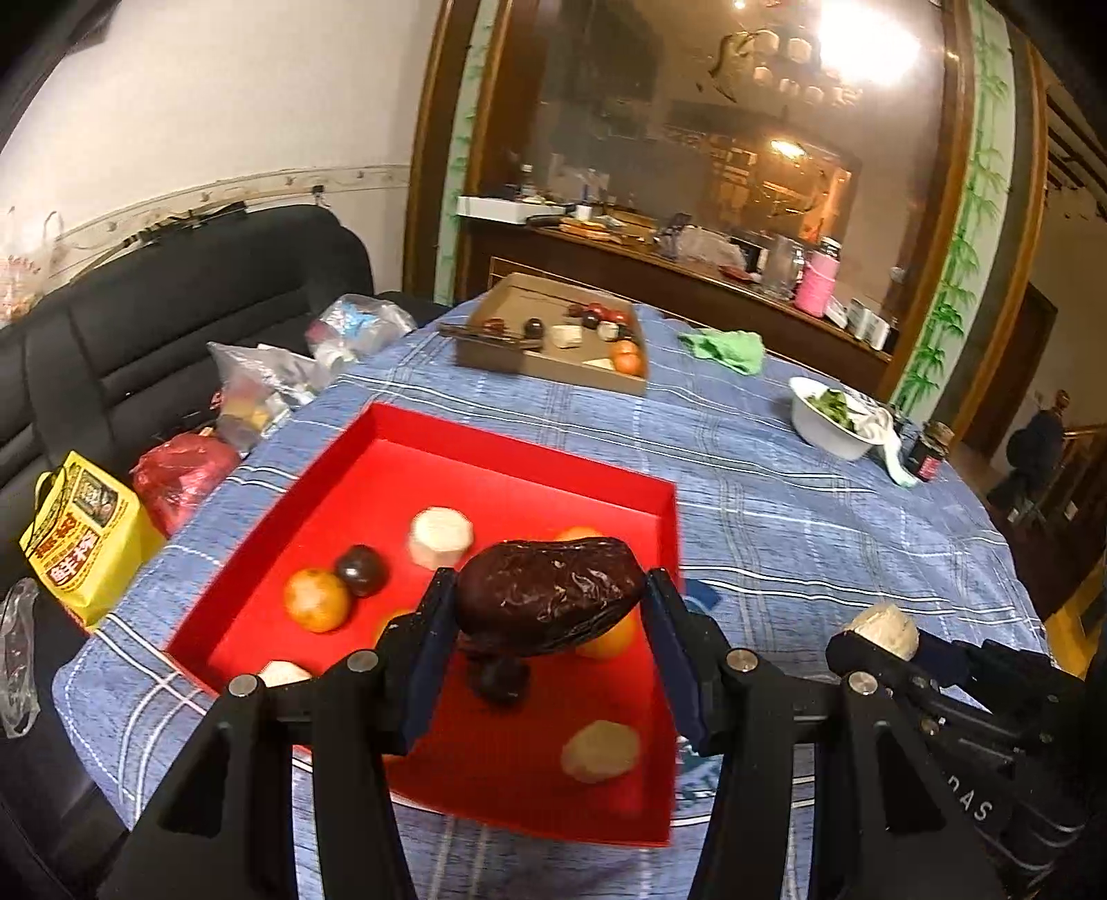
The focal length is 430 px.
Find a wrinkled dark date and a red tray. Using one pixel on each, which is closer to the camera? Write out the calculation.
Wrinkled dark date: pixel (528, 598), depth ~ 9.8 cm
Red tray: pixel (482, 763), depth ~ 15.3 cm
Comparison: 9.8 < 15.3
Answer: wrinkled dark date
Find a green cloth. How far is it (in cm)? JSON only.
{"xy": [739, 351], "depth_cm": 61.5}
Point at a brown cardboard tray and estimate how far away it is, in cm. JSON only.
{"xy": [520, 298], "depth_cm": 64.2}
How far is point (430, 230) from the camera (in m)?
1.26
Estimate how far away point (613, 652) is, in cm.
19.7
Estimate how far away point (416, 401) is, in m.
0.37
